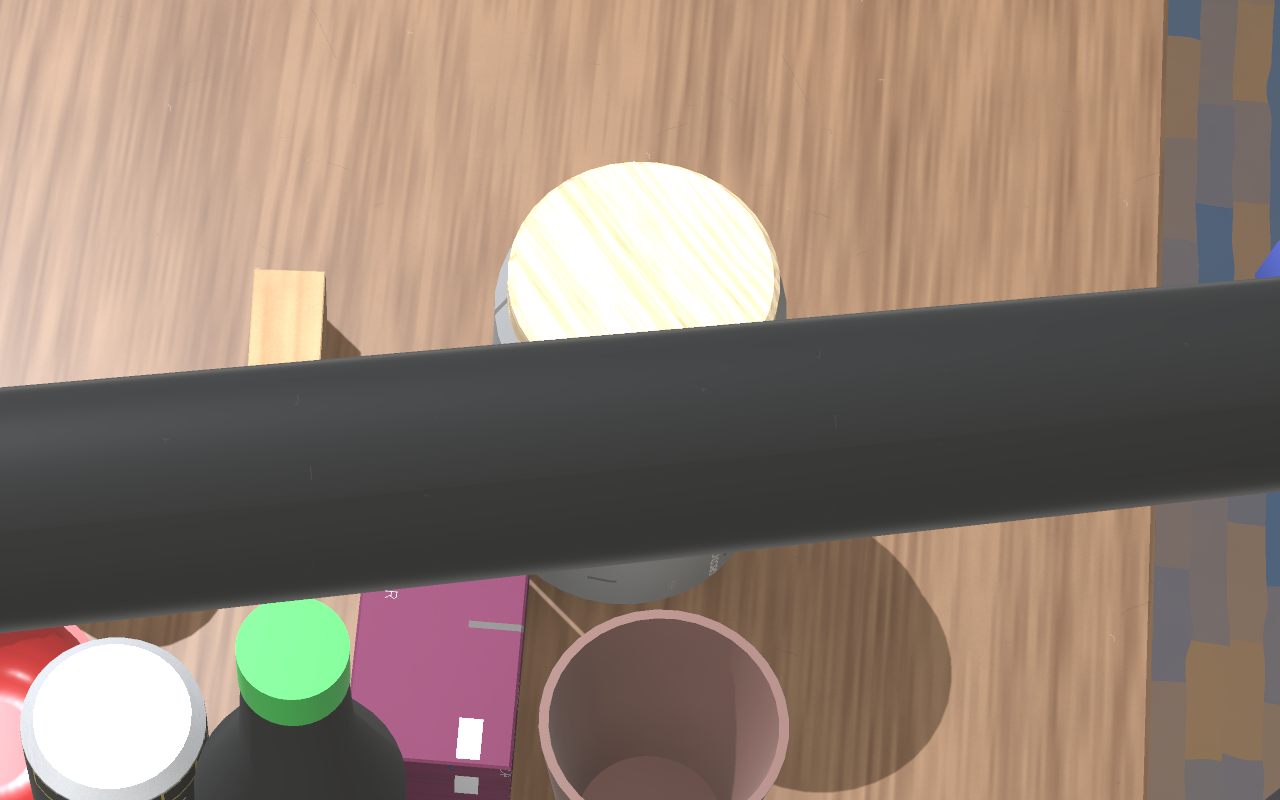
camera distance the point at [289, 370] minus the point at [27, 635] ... -1.6ft.
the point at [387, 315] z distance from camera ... 4.4ft.
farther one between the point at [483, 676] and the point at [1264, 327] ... The point at [483, 676].
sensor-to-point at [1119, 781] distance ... 4.2ft.
